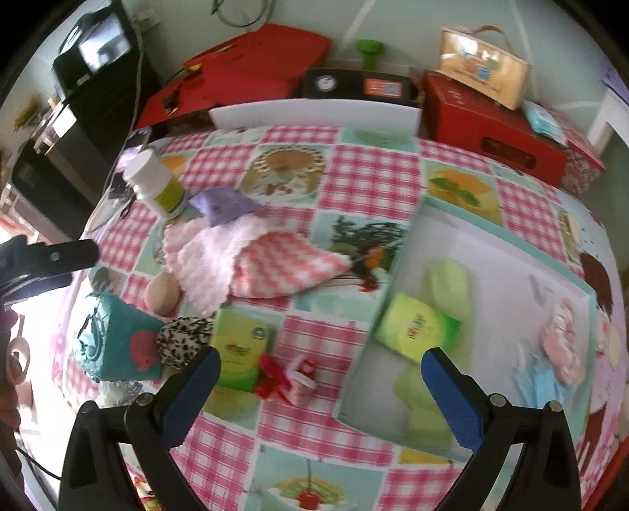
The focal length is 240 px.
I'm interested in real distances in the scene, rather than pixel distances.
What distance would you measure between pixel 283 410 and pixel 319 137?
356mm

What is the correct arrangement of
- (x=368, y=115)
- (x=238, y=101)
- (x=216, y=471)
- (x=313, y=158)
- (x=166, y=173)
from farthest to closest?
(x=238, y=101)
(x=368, y=115)
(x=313, y=158)
(x=166, y=173)
(x=216, y=471)

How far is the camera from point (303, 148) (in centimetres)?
31.6

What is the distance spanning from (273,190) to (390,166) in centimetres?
15.6

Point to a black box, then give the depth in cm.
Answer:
(354, 84), 29.9 cm

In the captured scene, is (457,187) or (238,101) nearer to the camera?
(457,187)

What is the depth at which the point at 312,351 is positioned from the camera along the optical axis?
207mm

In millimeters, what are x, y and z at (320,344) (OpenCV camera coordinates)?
(2, 59, 209)

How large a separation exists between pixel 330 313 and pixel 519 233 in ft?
0.879

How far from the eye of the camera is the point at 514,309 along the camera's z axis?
19.4cm

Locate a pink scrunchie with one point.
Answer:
(561, 338)

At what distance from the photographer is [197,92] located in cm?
38.2

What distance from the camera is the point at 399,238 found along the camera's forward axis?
0.245m

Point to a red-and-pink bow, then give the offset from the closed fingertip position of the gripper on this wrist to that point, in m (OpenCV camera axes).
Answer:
[285, 375], offset (-0.028, 0.043, 0.053)

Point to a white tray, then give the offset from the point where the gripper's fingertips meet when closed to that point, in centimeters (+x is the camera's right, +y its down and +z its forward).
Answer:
[506, 251], offset (21.7, -6.7, 8.8)

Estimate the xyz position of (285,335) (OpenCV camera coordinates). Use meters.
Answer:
(-0.031, 0.053, 0.215)

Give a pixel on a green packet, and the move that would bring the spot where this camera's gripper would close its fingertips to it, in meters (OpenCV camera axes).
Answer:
(417, 326), offset (0.077, 0.002, 0.049)

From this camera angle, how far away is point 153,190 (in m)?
0.240

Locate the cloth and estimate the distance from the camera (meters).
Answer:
[244,267], 0.211 meters

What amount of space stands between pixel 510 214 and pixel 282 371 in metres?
0.337

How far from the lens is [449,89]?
1.093 feet

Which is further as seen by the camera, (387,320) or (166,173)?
(166,173)

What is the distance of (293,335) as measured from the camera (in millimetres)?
215
